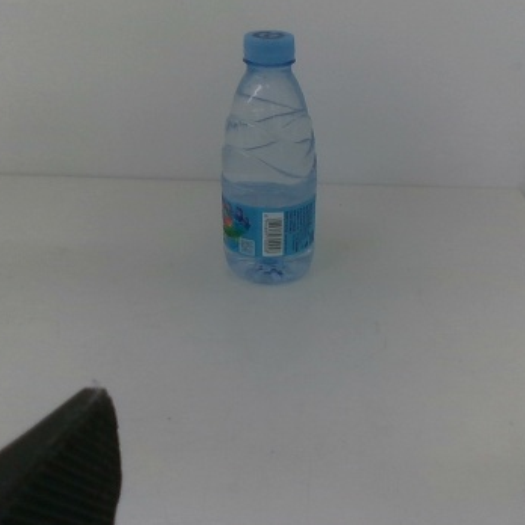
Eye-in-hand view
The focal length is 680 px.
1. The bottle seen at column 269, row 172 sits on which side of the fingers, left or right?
Left.
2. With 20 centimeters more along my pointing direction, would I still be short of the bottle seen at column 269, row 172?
Yep.
